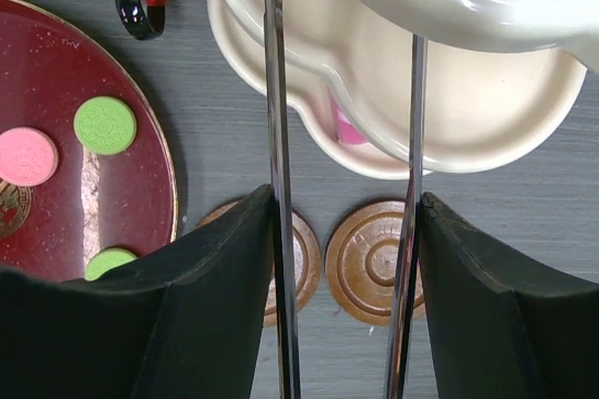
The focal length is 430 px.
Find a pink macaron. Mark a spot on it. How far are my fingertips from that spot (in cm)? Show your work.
Where the fingertips would meet: pixel (345, 200), depth ≈ 14.9 cm
Pink macaron: pixel (28, 151), depth ≈ 31.9 cm
Ahead = object depth - fingertip depth = 31.9 - 14.9 = 17.0 cm
Right of the fingertips ≈ -24.1 cm
Down from the fingertips ≈ -1.6 cm
Distance = sqrt(ahead^2 + right^2 + down^2) = sqrt(17.0^2 + (-24.1)^2 + (-1.6)^2) = 29.5 cm
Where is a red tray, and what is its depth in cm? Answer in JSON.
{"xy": [101, 202], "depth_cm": 33.5}
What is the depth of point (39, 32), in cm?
31.8
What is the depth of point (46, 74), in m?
0.321
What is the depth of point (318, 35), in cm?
20.5
